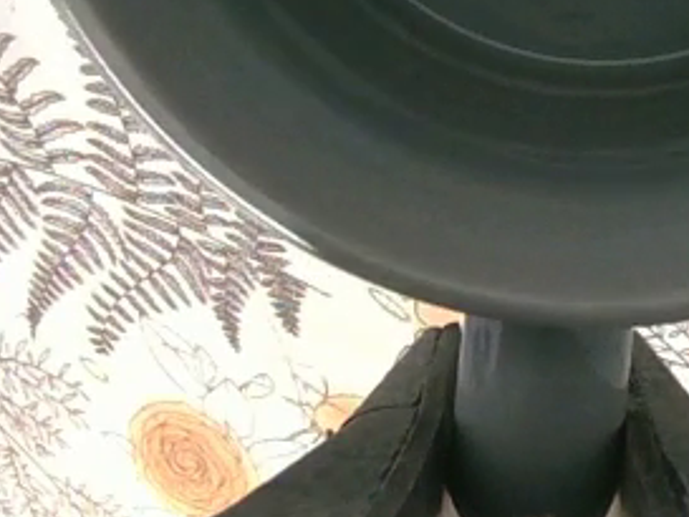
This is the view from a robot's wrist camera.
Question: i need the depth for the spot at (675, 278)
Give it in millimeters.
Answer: 89 millimeters.

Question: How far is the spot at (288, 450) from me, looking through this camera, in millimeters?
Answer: 281 millimeters.

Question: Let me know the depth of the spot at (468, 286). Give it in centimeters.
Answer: 9 centimeters.

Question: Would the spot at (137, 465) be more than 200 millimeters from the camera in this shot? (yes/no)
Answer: Yes.

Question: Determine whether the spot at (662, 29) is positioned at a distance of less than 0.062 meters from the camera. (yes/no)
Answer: No.

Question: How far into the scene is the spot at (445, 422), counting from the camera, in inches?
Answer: 4 inches.

